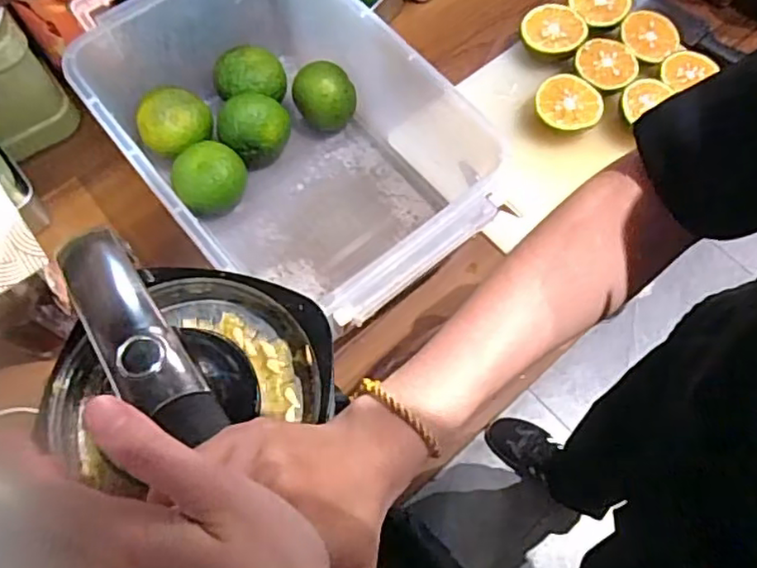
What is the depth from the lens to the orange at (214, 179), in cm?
64.0
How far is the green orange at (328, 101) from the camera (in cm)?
68.2
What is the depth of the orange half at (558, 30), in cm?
73.5
